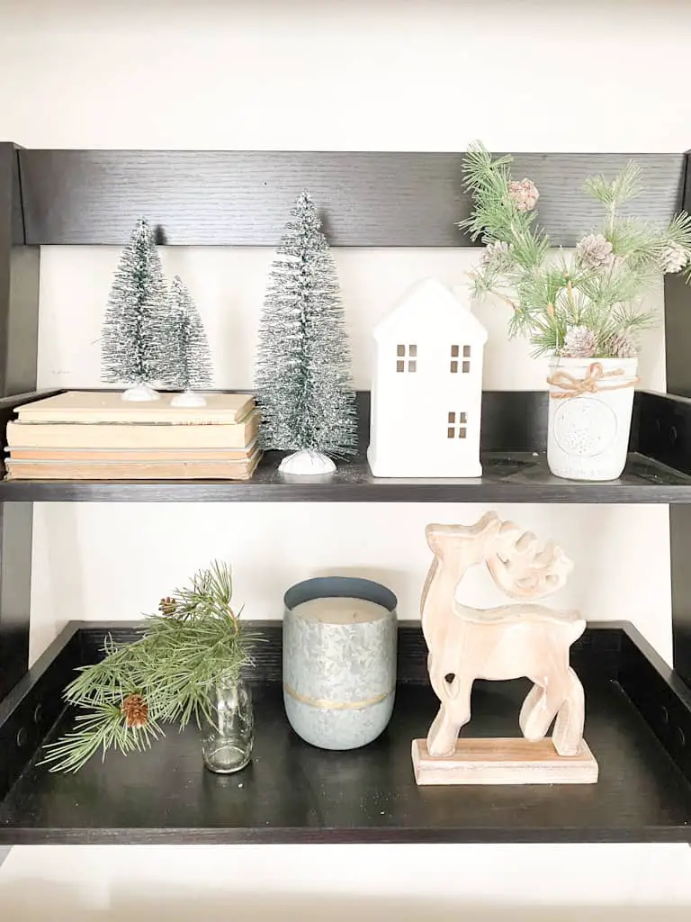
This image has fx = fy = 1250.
Q1. I'd like to know the width of the galvanized metal candle jar seen at column 338, row 659.
A1. Roughly 10.0 centimetres

Q2. I'd like to know the width of the white ceramic house.
A2. Roughly 9.0 centimetres

Q3. I'd like to know the width of the wooden deer figurine.
A3. Roughly 13.3 centimetres

Q4. I'd like to know the width of the clear glass bottle.
A4. Roughly 4.4 centimetres

Q5. Can you estimate how long the clear glass bottle is?
A5. Roughly 8.3 centimetres

Q6. How far is it from the twine bow on jar seen at column 587, row 382 over to the pine needle sprig seen at column 158, row 674?
A6. Roughly 44.6 centimetres

